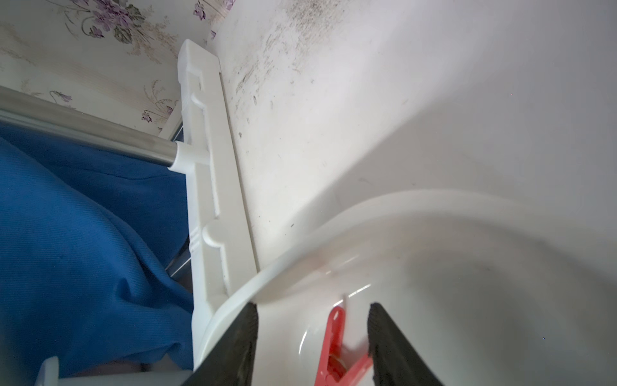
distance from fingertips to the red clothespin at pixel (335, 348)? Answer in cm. 4.6 cm
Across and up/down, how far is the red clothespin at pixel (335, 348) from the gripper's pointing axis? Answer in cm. right 1.4 cm, then down 4.2 cm
